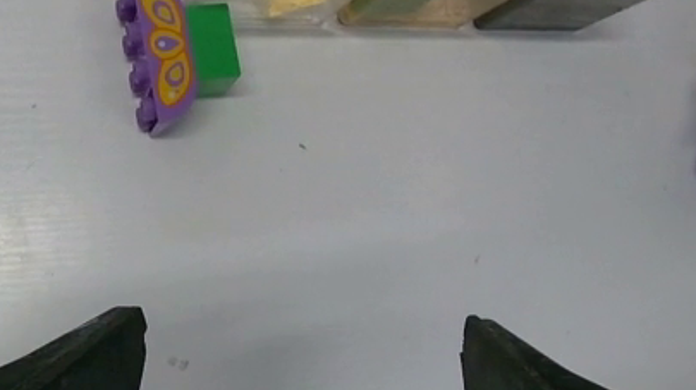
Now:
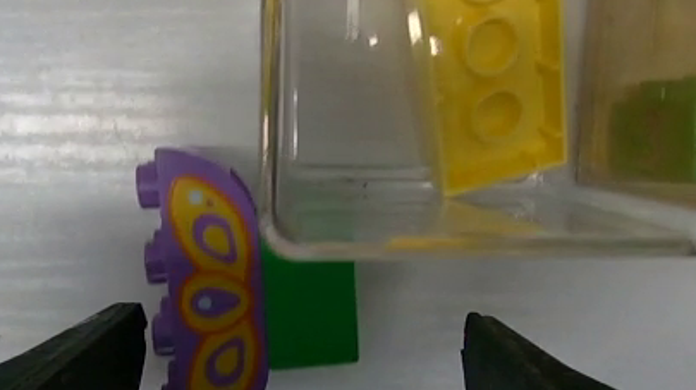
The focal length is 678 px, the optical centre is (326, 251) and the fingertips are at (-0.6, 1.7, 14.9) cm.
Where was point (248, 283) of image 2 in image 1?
[182, 34]
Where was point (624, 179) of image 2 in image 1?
[359, 14]
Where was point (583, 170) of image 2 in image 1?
[338, 8]
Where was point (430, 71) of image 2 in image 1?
out of view
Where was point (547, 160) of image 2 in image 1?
out of view
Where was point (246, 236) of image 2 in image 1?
[179, 12]
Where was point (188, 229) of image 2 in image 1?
[149, 7]
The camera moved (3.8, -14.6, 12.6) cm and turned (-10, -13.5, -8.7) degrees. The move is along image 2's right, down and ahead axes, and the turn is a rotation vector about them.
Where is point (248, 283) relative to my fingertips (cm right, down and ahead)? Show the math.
Same point in image 1: (182, 34)
Lens distortion: small
Corrected for the turn = (182, 34) rotated by (10, 13.5, 8.7) degrees = (385, -109)
Disparity in y = -109 − 283 = -392 px
Pixels from centre = -109 − 251 = -360 px
Depth = (focal length × move down − pixels from centre × move ahead) ÷ disparity = (678 × (-14.6) − (-360) × 12.6) ÷ (-392) = (-9898.8 − (-4536)) ÷ (-392) = -5362.8 ÷ (-392) = 13.7 cm
Right of the camera = (x − centre x) × depth ÷ focal length = (248 − 326) × 13.7 ÷ 678 = -1.6 cm
Down from the camera = (y − centre y) × depth ÷ focal length = (283 − 251) × 13.7 ÷ 678 = 0.6 cm
From the fingertips = (right, down, depth) − fingertips = (-1.6, 0.6, 13.7) − (-0.6, 1.7, 14.9) = (-1.0, -1.1, -1.2) cm
Is that point where the fingertips would close? maybe
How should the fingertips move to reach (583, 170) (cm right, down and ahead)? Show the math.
Same point in image 1: (338, 8)
Lens distortion: small
Corrected for the turn = (338, 8) rotated by (10, 13.5, 8.7) degrees = (561, -131)
Disparity in y = -131 − 170 = -301 px
Pixels from centre = -131 − 251 = -382 px
Depth = (focal length × move down − pixels from centre × move ahead) ÷ disparity = (678 × (-14.6) − (-382) × 12.6) ÷ (-301) = (-9898.8 − (-4813.2)) ÷ (-301) = -5085.6 ÷ (-301) = 16.9 cm
Right of the camera = (x − centre x) × depth ÷ focal length = (583 − 326) × 16.9 ÷ 678 = 6.4 cm
Down from the camera = (y − centre y) × depth ÷ focal length = (170 − 251) × 16.9 ÷ 678 = -2.0 cm
From the fingertips = (right, down, depth) − fingertips = (6.4, -2.0, 16.9) − (-0.6, 1.7, 14.9) = (7.0, -3.7, 2.0) cm
Is that point where the fingertips would close? no
